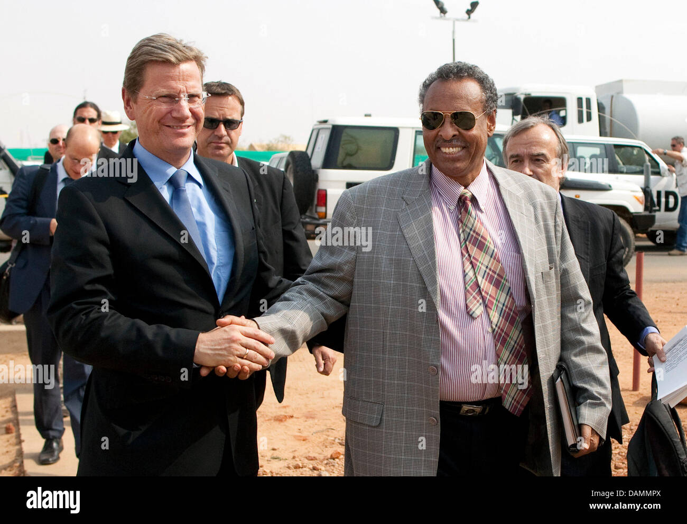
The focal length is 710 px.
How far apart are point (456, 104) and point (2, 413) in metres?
4.63

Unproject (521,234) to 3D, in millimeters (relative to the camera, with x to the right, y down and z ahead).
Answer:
(618, -94, 2447)

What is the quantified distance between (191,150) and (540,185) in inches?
51.0

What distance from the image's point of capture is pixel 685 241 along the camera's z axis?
45.0 feet

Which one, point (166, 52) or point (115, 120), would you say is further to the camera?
point (115, 120)

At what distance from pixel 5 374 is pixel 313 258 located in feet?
14.9

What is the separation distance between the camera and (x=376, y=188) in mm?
2539

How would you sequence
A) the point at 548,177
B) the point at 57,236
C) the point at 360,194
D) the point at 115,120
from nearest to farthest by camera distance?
the point at 57,236 → the point at 360,194 → the point at 548,177 → the point at 115,120

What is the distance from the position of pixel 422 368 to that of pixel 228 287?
69 centimetres

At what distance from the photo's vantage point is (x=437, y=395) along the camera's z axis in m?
2.32

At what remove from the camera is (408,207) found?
246 cm

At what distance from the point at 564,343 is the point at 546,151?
1.11 meters

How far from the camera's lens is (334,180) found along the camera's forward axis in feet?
39.3

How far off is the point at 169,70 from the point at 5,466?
3.40 metres

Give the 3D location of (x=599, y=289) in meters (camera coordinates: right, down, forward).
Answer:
(1.05, 0.11, 2.90)

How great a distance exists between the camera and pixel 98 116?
6258 millimetres

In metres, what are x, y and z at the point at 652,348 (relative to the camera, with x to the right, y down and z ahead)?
(1.22, 0.34, 2.79)

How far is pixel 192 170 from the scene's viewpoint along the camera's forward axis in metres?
2.39

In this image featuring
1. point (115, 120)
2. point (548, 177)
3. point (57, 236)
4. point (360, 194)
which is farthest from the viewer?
point (115, 120)

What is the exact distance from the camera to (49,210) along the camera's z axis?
470 centimetres

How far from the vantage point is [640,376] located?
20.3 feet

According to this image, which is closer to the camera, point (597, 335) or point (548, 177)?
point (597, 335)

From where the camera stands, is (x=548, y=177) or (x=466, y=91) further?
(x=548, y=177)
